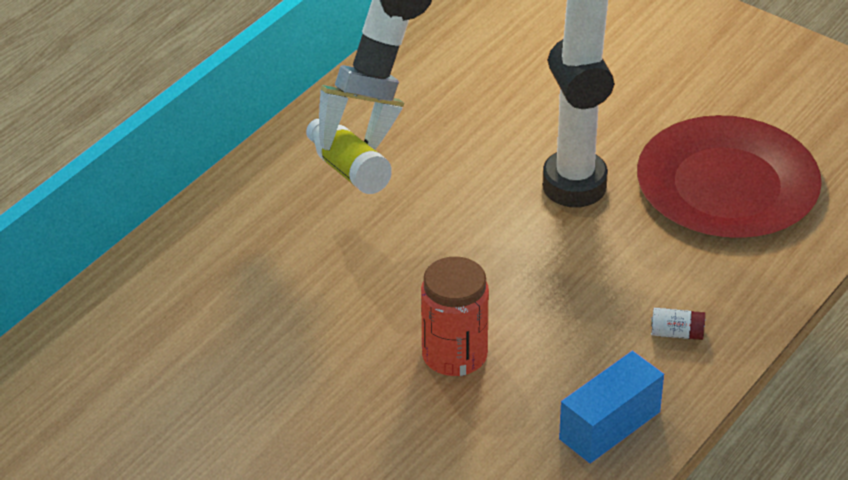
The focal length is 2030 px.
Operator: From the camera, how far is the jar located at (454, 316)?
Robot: ~2.29 m
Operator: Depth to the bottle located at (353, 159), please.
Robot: ~2.38 m
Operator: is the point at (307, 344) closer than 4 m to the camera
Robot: yes
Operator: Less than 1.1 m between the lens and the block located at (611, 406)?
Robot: no
